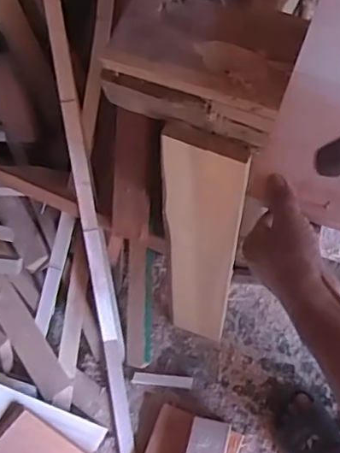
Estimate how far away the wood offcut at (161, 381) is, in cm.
118.4
